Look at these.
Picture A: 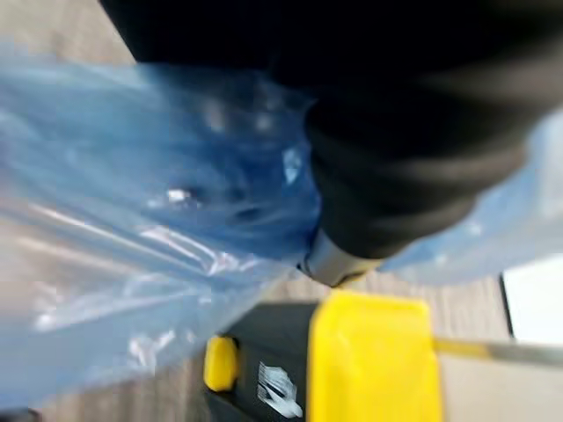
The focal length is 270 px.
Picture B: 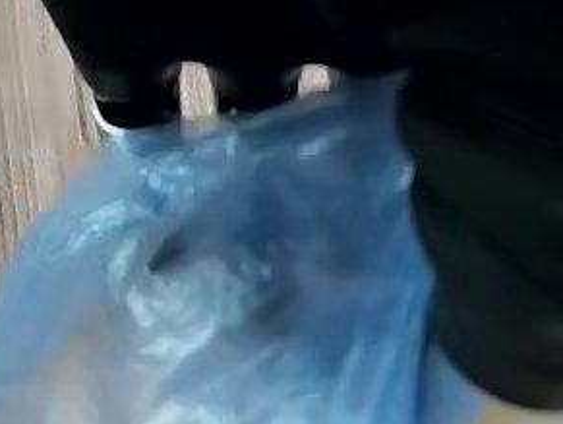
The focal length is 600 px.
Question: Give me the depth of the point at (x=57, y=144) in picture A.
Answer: 0.154 m

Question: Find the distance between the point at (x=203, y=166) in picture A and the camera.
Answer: 0.128 m

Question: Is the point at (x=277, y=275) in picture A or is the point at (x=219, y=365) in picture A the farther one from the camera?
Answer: the point at (x=219, y=365) in picture A

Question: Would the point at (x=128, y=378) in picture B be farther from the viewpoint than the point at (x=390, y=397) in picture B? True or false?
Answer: true

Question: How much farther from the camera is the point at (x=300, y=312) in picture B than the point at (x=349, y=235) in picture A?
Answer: 0.033 m

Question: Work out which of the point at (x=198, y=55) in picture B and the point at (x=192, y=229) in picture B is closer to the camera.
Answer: the point at (x=198, y=55) in picture B

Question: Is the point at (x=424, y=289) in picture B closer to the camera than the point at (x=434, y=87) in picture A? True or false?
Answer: false

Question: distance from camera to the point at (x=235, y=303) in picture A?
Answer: 0.130 m

